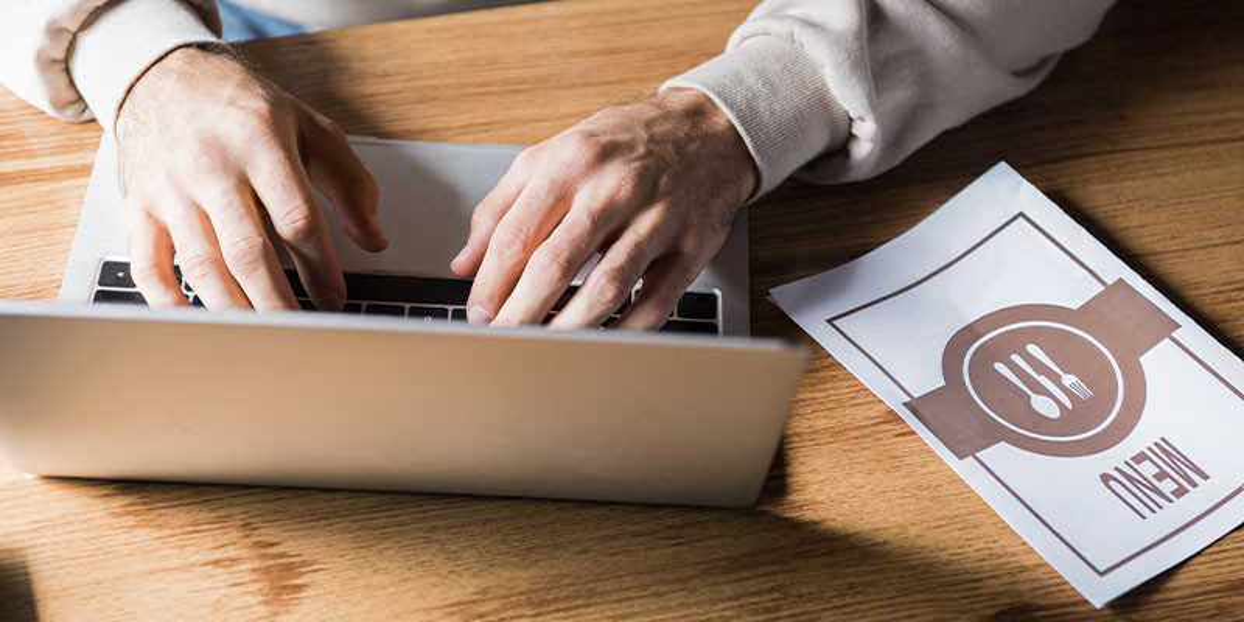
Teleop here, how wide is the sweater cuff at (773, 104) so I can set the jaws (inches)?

about 2.7 inches

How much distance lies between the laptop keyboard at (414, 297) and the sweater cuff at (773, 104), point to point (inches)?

about 7.6 inches

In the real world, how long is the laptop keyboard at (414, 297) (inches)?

about 10.7 inches

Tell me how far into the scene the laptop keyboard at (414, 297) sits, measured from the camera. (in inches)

about 24.8 inches

